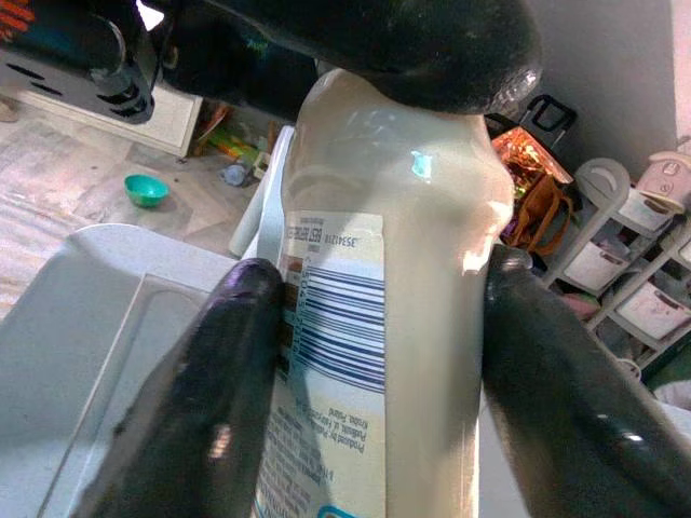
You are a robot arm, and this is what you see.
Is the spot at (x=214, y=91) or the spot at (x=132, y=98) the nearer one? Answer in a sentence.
Checking the spot at (x=214, y=91) against the spot at (x=132, y=98), the one with less depth is the spot at (x=132, y=98).

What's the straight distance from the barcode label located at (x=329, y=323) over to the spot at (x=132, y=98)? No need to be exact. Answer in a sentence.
A string stretched from the barcode label located at (x=329, y=323) to the spot at (x=132, y=98) would measure 62 millimetres.

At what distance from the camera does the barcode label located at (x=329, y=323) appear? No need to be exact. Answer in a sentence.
The camera sees the barcode label located at (x=329, y=323) at a depth of 77 millimetres.

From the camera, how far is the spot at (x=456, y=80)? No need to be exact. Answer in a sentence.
The distance between the camera and the spot at (x=456, y=80) comes out to 66 millimetres.

